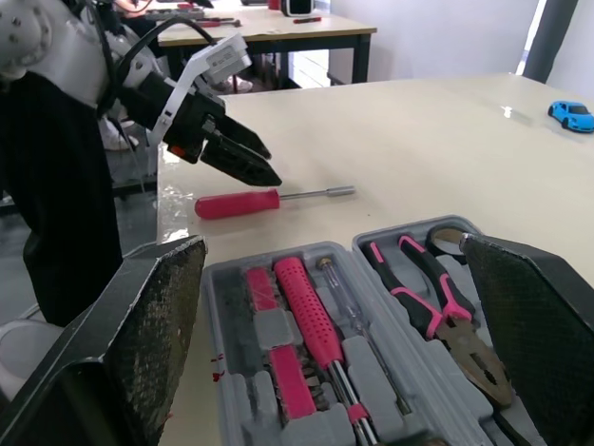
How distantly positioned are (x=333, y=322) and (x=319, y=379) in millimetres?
44

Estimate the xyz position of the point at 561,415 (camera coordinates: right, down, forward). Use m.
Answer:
(0.047, 0.034, 0.064)

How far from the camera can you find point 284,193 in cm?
41.8

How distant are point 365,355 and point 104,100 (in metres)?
0.297

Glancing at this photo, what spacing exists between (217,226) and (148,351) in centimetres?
31.2

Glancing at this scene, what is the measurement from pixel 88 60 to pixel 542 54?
880 millimetres

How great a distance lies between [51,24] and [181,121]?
0.114 m

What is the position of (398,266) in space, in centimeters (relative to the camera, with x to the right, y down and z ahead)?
(8.2, 3.5, 30.0)

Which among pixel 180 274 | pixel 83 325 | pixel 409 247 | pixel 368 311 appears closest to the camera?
pixel 83 325

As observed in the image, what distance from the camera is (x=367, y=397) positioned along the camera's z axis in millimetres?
213

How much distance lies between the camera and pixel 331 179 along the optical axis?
443 mm

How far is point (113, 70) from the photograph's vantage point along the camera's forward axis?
30.6cm

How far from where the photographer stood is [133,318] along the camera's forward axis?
61mm

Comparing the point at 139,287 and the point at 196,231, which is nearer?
the point at 139,287

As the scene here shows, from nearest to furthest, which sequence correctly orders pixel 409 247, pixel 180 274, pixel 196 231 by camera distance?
pixel 180 274 → pixel 409 247 → pixel 196 231

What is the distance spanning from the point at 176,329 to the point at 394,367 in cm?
18.5

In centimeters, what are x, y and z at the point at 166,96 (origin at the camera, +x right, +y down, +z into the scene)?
(-11.4, -11.0, 32.4)

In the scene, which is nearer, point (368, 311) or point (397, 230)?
point (368, 311)

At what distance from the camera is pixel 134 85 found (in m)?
0.317

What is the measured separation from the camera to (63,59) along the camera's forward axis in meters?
0.290

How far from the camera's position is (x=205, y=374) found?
24.0cm

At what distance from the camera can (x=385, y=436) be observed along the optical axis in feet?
0.643
